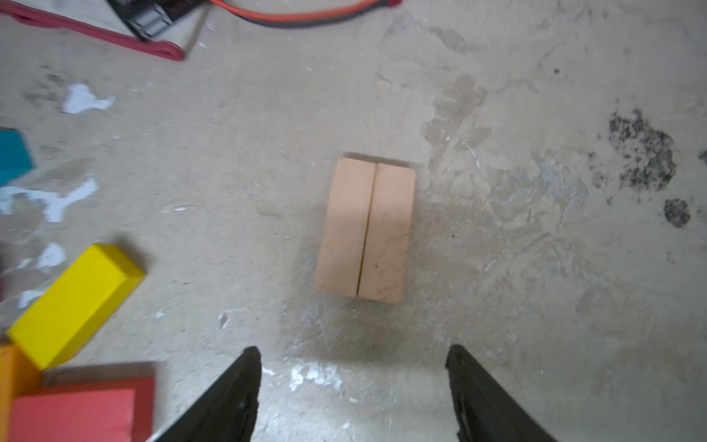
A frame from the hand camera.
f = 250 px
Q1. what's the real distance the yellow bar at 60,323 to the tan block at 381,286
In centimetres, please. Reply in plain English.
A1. My estimate is 17 cm.

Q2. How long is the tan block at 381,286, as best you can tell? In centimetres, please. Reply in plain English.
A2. Roughly 7 cm.

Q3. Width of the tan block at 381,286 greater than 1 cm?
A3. yes

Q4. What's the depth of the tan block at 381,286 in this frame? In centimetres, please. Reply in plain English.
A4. About 14 cm from the camera.

